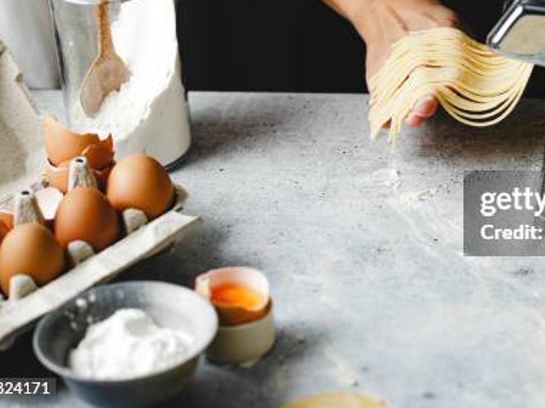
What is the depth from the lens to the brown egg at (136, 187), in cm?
107.0
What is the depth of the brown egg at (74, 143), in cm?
113.7
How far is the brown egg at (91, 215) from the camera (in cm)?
102.8
